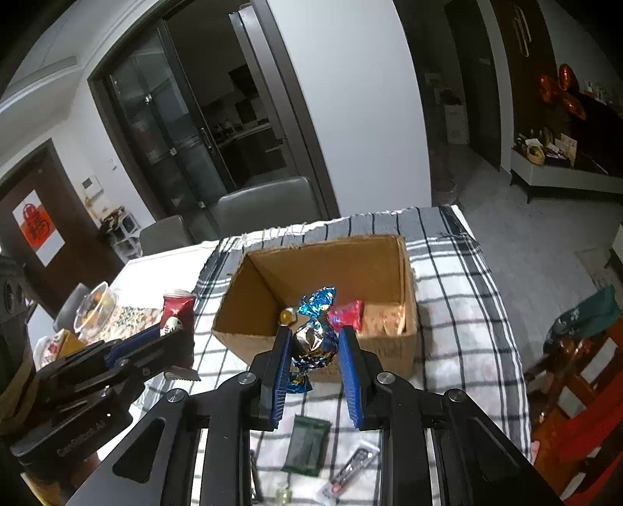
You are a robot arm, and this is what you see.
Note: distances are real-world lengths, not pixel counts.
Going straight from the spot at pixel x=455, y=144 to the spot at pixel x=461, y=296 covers 3295 mm.
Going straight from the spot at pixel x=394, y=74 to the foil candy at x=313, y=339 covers 1289 mm.
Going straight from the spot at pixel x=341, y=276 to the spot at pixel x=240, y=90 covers 3715 mm.
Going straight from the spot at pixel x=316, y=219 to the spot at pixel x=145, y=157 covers 1755 mm.
